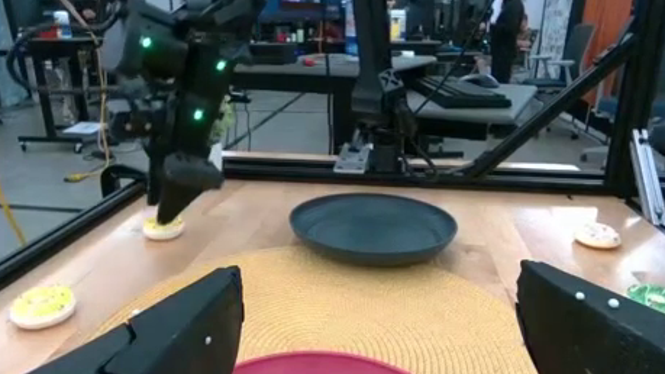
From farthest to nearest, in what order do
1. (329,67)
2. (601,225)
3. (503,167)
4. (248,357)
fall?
(329,67) > (503,167) > (601,225) > (248,357)

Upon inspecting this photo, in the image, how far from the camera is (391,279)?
47.8 centimetres

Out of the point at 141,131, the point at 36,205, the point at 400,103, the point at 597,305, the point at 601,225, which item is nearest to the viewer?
the point at 597,305

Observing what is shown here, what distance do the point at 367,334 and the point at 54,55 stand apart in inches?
148.19

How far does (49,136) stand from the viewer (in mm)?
3472

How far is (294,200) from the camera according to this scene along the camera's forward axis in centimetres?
69.3

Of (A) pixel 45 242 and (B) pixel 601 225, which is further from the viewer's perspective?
(B) pixel 601 225

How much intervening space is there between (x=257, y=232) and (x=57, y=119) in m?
3.788

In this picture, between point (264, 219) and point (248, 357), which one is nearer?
point (248, 357)

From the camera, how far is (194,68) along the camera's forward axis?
491 mm

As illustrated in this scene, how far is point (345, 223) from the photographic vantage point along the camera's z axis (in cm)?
59.5

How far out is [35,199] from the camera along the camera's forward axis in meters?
2.595

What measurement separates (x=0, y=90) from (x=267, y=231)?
444.2cm

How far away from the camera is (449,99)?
3.387ft

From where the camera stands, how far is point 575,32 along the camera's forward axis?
3.469m

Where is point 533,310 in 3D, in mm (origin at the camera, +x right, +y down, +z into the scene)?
(42, 26, 96)

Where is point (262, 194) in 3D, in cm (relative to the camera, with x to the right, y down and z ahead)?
(-10.7, 1.2, 72.1)

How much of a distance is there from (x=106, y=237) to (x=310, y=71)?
0.717 m

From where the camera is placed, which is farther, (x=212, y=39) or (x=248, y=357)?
(x=212, y=39)

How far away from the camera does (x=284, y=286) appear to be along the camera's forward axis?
46.3 cm

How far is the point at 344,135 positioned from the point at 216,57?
674 millimetres

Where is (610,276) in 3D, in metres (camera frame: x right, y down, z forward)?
(0.290, 0.093, 0.484)

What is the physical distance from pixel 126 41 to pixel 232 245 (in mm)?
247
